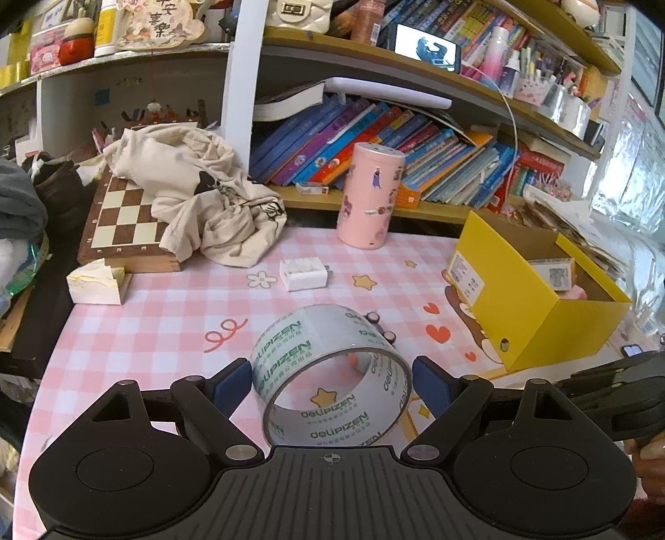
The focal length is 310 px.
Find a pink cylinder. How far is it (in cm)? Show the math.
Location: (370, 195)
Opposite edges: (343, 190), (394, 203)
Apparent size = √((394 - 343)² + (203 - 190)²) = 53 px
Real size ≈ 8.4 cm
Distance from the camera = focal length × real size / apparent size = 310 × 8.4 / 53 = 49.1 cm
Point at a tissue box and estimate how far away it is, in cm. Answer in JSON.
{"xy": [98, 284], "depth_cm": 29.0}
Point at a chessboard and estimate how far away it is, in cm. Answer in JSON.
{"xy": [121, 219], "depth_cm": 33.8}
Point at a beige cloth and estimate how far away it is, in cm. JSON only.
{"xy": [200, 199], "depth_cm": 35.7}
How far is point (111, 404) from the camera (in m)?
0.071
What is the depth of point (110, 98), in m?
0.505
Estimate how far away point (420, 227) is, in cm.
65.0
